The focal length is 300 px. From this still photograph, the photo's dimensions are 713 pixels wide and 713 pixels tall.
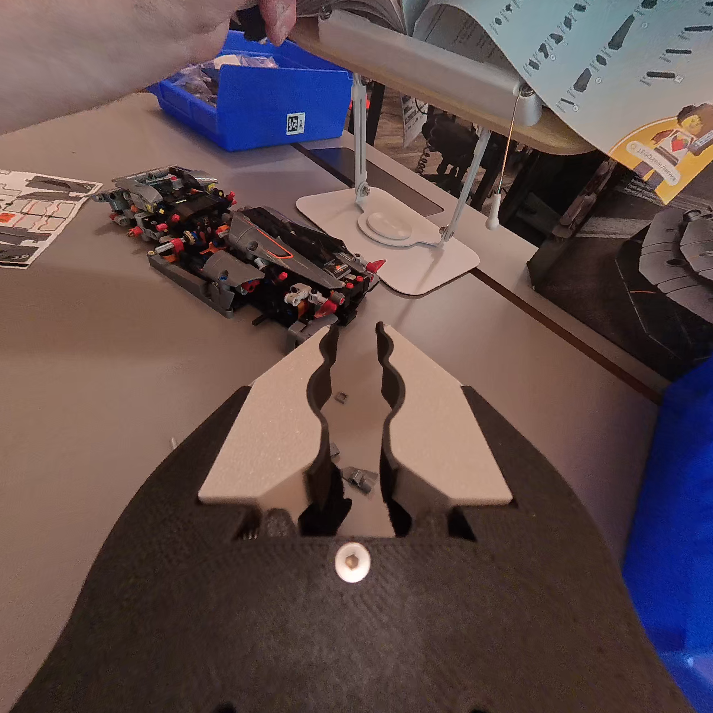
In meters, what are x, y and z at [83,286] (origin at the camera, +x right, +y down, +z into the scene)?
(-0.227, -0.058, 0.248)

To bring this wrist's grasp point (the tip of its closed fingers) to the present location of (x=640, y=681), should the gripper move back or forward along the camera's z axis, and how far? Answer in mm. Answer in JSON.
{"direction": "back", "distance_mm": 111}

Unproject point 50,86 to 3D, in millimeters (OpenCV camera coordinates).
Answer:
(-175, -154, 171)

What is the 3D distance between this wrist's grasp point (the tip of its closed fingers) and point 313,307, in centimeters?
9.3

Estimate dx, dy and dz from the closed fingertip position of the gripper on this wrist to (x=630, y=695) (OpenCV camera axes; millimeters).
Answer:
(34, 57, -115)

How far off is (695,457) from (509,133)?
0.887 ft

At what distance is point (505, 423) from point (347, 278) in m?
0.190

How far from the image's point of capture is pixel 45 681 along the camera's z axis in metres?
0.041

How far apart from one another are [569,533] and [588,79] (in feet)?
0.988

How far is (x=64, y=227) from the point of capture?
286mm

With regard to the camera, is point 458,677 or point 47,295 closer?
point 458,677

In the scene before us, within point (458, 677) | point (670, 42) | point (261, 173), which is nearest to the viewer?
point (458, 677)

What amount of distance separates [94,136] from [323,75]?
35.0 centimetres

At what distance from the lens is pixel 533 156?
1.011 metres

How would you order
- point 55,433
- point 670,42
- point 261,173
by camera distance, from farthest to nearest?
point 261,173
point 670,42
point 55,433

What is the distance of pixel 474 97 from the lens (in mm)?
238

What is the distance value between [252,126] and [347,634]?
592 mm

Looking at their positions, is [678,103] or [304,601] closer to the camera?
[304,601]

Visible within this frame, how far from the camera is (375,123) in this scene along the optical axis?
2058 mm

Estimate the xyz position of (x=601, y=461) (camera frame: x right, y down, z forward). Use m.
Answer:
(0.199, 0.085, 0.243)

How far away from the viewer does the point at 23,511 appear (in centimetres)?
15.3

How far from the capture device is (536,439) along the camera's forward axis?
24.4 centimetres

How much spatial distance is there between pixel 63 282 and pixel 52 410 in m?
0.125

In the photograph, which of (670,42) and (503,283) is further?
(503,283)

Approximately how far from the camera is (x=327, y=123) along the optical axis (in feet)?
1.840

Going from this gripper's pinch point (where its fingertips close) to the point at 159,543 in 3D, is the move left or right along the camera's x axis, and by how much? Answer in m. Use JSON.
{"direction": "left", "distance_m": 0.037}

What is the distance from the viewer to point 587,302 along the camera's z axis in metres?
0.352
